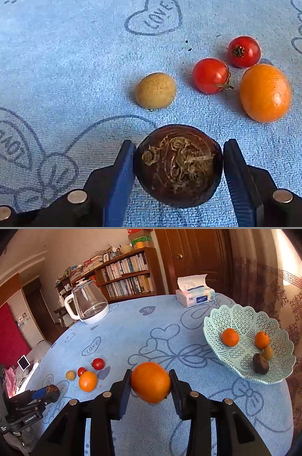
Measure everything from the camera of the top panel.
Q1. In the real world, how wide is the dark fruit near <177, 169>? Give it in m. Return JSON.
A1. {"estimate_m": 0.040}

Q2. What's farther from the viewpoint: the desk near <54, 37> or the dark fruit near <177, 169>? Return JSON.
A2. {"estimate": "desk"}

